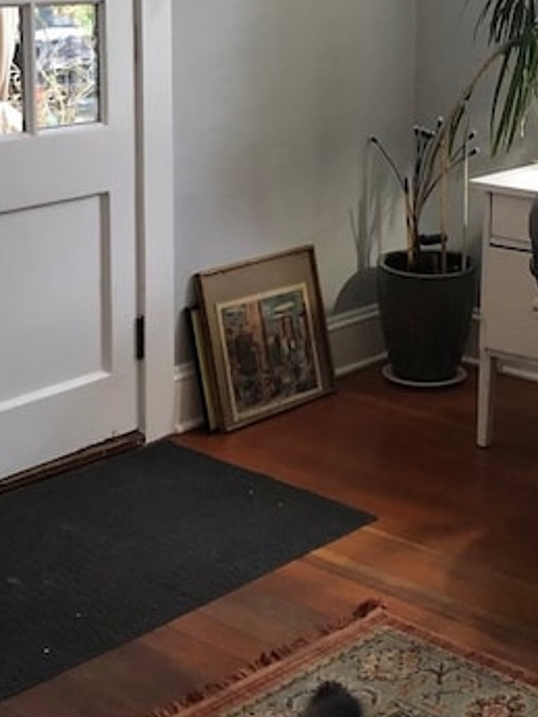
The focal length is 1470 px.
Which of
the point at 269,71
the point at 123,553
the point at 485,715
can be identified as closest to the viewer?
the point at 485,715

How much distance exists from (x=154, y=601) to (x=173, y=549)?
9.8 inches

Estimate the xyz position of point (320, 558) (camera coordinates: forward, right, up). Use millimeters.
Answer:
(3261, 114, -430)

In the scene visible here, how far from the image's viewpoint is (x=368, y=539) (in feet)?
11.0

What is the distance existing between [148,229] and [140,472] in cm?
61

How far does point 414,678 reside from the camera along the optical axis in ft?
9.00

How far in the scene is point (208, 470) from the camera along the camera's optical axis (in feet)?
12.3

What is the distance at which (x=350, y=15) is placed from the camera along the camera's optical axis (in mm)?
4233

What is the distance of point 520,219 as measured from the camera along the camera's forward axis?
3.67 m

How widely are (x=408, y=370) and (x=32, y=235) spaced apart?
131 centimetres

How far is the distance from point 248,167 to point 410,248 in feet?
1.88

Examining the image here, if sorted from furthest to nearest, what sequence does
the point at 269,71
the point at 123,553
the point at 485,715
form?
the point at 269,71 → the point at 123,553 → the point at 485,715

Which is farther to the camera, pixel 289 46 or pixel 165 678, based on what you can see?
pixel 289 46

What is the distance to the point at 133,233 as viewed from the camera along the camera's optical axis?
376 cm

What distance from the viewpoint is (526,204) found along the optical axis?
3.65m

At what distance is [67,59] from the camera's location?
350 cm

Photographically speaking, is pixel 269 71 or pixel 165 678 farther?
pixel 269 71

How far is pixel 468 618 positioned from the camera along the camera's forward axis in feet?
9.80

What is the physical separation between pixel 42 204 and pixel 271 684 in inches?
53.7

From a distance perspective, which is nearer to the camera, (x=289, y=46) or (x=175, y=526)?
(x=175, y=526)

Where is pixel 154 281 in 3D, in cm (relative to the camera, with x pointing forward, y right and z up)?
(383, -30, 20)

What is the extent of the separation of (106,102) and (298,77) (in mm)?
736

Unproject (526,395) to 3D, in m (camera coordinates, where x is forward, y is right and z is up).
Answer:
(4.32, 0.75, -0.11)
